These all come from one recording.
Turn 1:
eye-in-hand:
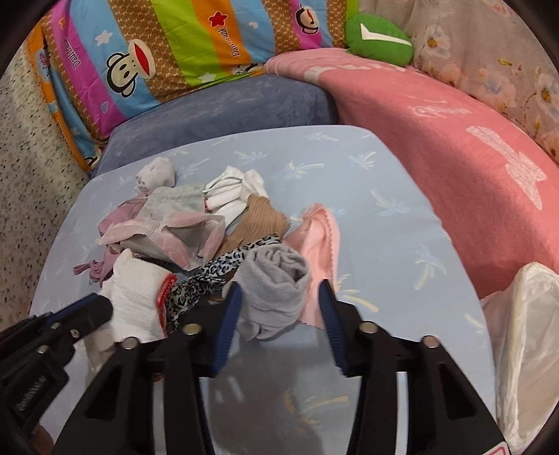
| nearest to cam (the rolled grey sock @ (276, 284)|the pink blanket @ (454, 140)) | rolled grey sock |
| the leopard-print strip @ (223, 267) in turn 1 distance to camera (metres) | 0.152 |
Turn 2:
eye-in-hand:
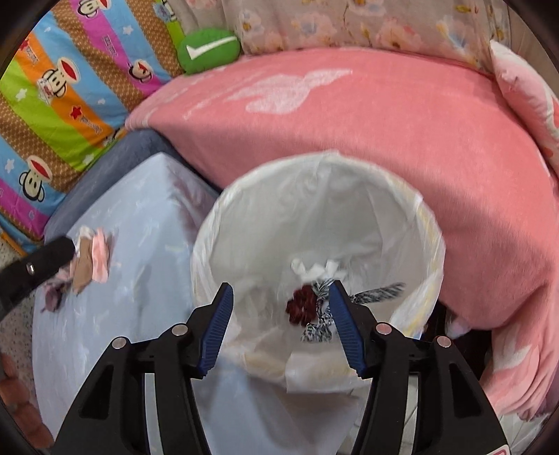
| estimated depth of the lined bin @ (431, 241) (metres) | 0.162 |
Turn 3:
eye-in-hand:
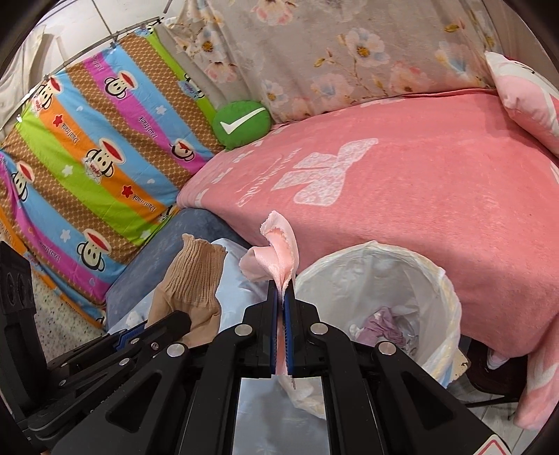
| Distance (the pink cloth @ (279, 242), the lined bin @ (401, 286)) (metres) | 0.278 |
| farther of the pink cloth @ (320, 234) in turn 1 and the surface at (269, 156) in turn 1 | surface at (269, 156) in turn 1 |
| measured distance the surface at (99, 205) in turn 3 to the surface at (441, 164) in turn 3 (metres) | 1.266 |
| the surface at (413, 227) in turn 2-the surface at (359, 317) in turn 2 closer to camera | surface at (359, 317) in turn 2 |
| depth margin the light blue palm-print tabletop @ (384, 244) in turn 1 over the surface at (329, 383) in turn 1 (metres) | 0.065 |
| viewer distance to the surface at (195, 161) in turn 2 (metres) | 0.560 |
